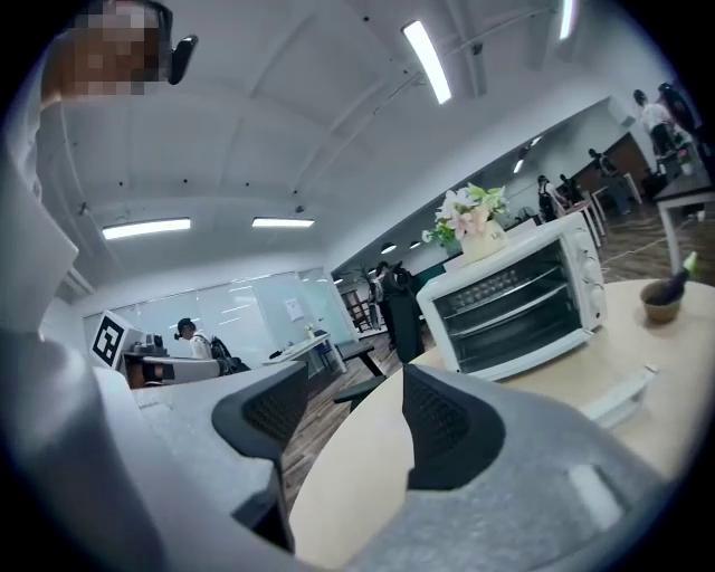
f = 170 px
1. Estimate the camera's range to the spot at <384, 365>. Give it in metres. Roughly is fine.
2.31
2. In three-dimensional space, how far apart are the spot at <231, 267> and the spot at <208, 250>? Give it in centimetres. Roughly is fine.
61
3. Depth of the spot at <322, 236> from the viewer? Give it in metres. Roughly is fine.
4.64
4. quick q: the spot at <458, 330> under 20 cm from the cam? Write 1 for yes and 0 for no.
0
